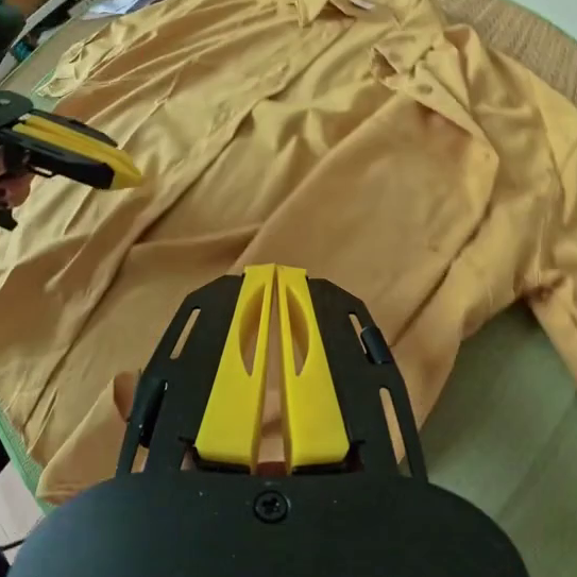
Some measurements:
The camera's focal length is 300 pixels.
Prompt: Which one is more distant from the lens: pixel (324, 362) or pixel (497, 311)? Answer in JSON.
Response: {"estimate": "pixel (497, 311)"}

Prompt: Estimate the true distance between pixel (141, 106) and pixel (497, 311). (in metres) Answer in JSON.
Response: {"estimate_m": 0.451}

Prompt: Which is farther from the spot the photo was taken from, pixel (324, 79) or pixel (329, 298)? Answer in JSON.
Response: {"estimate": "pixel (324, 79)"}

Prompt: What's the camera's distance to pixel (508, 361)? (in metres) Answer in JSON.
Response: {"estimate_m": 0.202}

Prompt: What's the as-the-crow-flies distance from pixel (329, 298) to pixel (324, 362)? (in metres) Answer in JSON.
Response: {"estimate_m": 0.027}

Prompt: Camera-to-pixel (106, 376) range? (in metres) Answer in JSON.
Response: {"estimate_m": 0.233}

